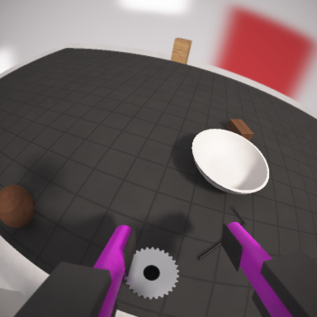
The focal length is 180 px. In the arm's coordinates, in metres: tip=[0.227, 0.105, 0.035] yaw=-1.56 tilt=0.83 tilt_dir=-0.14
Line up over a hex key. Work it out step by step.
Hex key: at (219, 244)
Spot straight below the gripper: (170, 248)
Gap right in the picture ~ 0.046 m
Gap up in the picture ~ 0.003 m
Picture right, in the arm's axes = (cos(yaw), sin(yaw)) = (cos(-1.56), sin(-1.56)) = (0.011, -1.000)
Picture up, in the arm's axes = (-sin(yaw), cos(yaw)) = (1.000, 0.011)
Move = gap right * picture right + gap up * picture up = 0.046 * (0.011, -1.000) + 0.003 * (1.000, 0.011) = (0.004, -0.046) m
Goal = tip + move = (0.227, 0.105) + (0.004, -0.046) = (0.231, 0.059) m
Distance to move = sqrt(0.004**2 + (-0.046)**2) = 0.046 m
Lined up to begin with (within 0.02 m)? 0.046 >= 0.02, so no
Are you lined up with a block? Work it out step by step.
Block: at (239, 128)
Spot straight below the gripper: (170, 248)
Gap right in the picture ~ 0.113 m
Gap up in the picture ~ 0.174 m
Picture right, in the arm's axes = (cos(yaw), sin(yaw)) = (cos(-1.56), sin(-1.56)) = (0.011, -1.000)
Picture up, in the arm's axes = (-sin(yaw), cos(yaw)) = (1.000, 0.011)
Move = gap right * picture right + gap up * picture up = 0.113 * (0.011, -1.000) + 0.174 * (1.000, 0.011) = (0.175, -0.111) m
Goal = tip + move = (0.227, 0.105) + (0.175, -0.111) = (0.402, -0.006) m
Distance to move = sqrt(0.175**2 + (-0.111)**2) = 0.207 m
Lined up (within 0.02 m)? 0.207 >= 0.02, so no
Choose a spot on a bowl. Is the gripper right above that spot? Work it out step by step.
Bowl: at (229, 162)
Spot straight below the gripper: (170, 248)
Gap right in the picture ~ 0.082 m
Gap up in the picture ~ 0.111 m
Picture right, in the arm's axes = (cos(yaw), sin(yaw)) = (cos(-1.56), sin(-1.56)) = (0.011, -1.000)
Picture up, in the arm's axes = (-sin(yaw), cos(yaw)) = (1.000, 0.011)
Move = gap right * picture right + gap up * picture up = 0.082 * (0.011, -1.000) + 0.111 * (1.000, 0.011) = (0.112, -0.081) m
Goal = tip + move = (0.227, 0.105) + (0.112, -0.081) = (0.339, 0.024) m
Distance to move = sqrt(0.112**2 + (-0.081)**2) = 0.138 m
Lined up (within 0.02 m)? 0.138 >= 0.02, so no
